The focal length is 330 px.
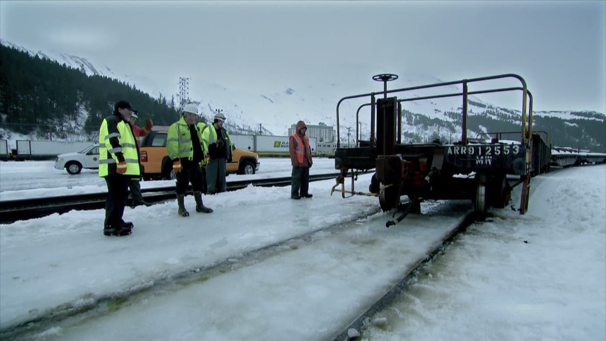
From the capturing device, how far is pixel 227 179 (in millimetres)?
10992

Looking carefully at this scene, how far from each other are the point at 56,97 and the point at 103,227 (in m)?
86.2

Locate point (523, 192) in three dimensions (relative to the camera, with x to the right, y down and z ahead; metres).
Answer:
(3.31, 0.33, 4.99)

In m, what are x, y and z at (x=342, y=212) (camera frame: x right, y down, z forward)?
(0.67, 0.70, 5.62)

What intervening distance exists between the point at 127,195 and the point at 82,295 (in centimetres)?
186

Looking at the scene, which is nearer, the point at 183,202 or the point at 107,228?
the point at 107,228

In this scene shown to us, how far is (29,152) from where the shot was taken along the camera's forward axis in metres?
35.1

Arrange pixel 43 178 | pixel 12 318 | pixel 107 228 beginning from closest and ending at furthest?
1. pixel 12 318
2. pixel 107 228
3. pixel 43 178

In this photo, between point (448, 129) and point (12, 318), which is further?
point (448, 129)

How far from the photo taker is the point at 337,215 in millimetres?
5344

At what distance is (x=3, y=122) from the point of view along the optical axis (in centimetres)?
6231

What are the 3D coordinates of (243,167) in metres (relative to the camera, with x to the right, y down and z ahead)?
(-2.40, -0.11, 13.40)

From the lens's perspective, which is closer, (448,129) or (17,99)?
(448,129)

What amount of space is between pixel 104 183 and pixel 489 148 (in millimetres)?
10240

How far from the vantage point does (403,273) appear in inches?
116

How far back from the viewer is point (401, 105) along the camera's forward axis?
6.03 m

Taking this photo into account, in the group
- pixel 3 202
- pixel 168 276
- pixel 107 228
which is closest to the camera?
pixel 168 276

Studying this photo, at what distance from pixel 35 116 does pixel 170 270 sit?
280 feet

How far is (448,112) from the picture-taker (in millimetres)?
6684

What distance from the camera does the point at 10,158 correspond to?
31.3m

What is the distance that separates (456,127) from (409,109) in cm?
142

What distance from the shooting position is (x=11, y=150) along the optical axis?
1280 inches

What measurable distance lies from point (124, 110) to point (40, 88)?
84257mm
